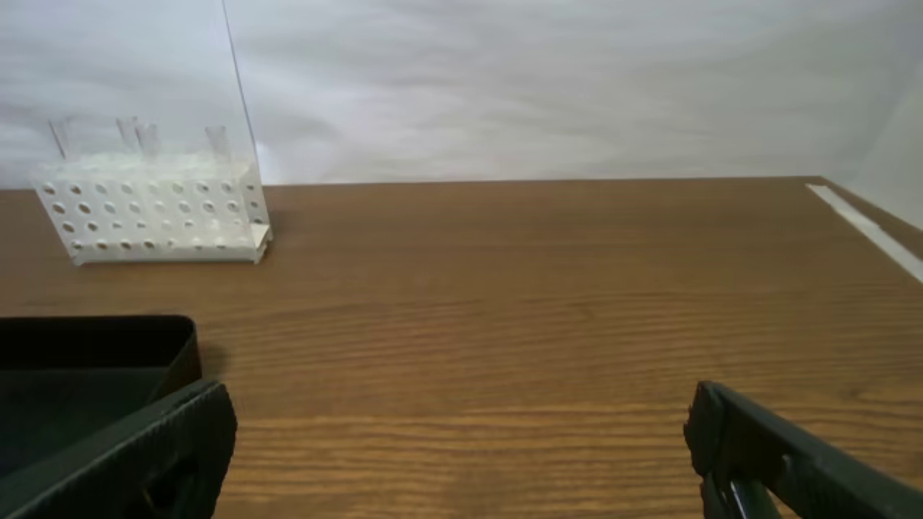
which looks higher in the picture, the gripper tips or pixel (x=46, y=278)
pixel (x=46, y=278)
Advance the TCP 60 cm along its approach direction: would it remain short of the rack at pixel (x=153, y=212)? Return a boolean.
false
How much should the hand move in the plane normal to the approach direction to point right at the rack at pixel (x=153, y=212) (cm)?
29.0 cm to the left, then 9.0 cm down
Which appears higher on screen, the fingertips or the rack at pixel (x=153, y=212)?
the rack at pixel (x=153, y=212)
